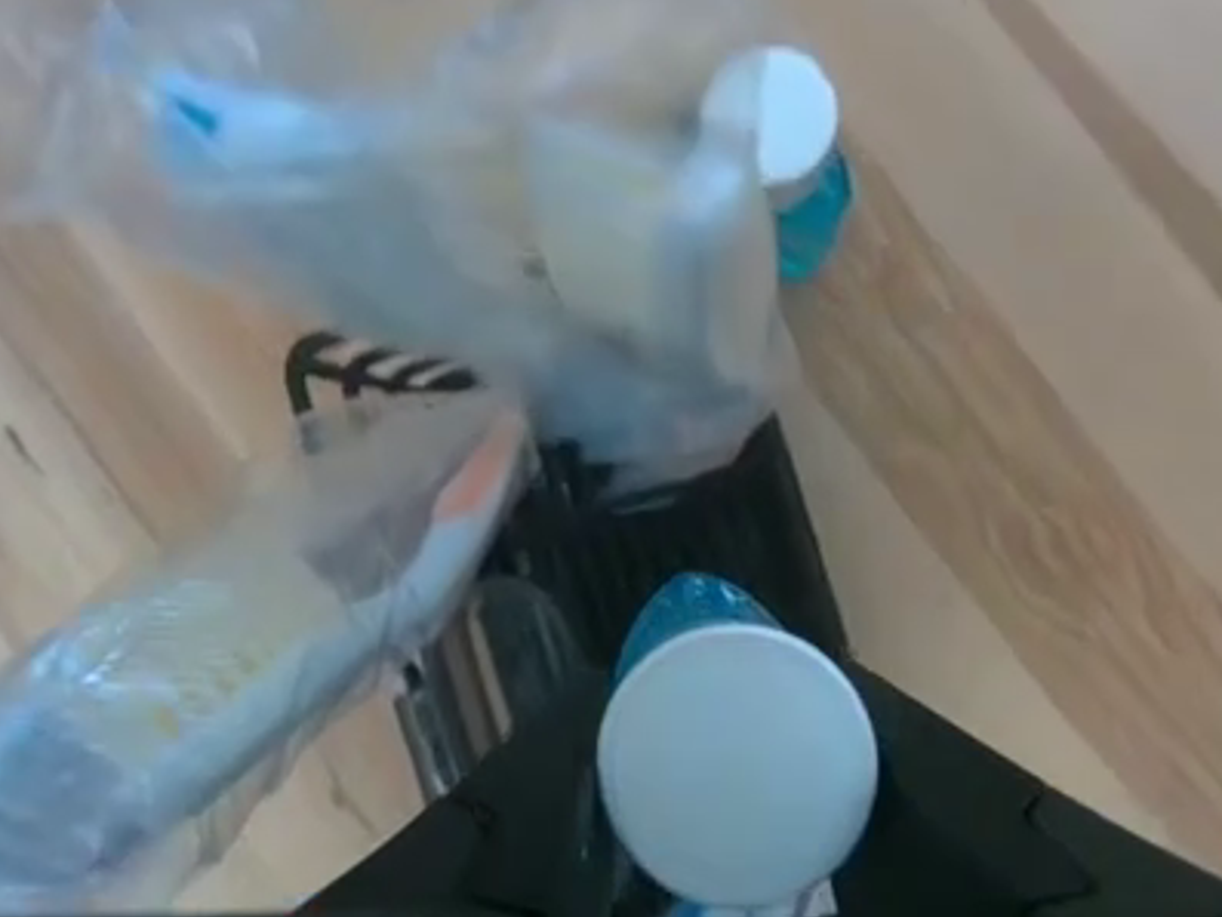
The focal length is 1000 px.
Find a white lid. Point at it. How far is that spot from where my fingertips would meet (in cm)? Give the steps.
Where the fingertips would meet: pixel (720, 694), depth ~ 11.0 cm
White lid: pixel (734, 755), depth ~ 8.0 cm
Forward = object depth - fingertip depth = 8.0 - 11.0 = -3.0 cm
Right of the fingertips ~ -0.2 cm
Down from the fingertips ~ 0.0 cm
Distance = sqrt(forward**2 + right**2 + down**2) = sqrt((-3.0)**2 + (-0.2)**2 + 0.0**2) = 3.0 cm
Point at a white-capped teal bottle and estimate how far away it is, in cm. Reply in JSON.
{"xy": [777, 100], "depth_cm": 16.2}
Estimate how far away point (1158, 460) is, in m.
0.24
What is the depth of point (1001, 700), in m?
0.25
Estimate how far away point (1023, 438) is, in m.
0.24
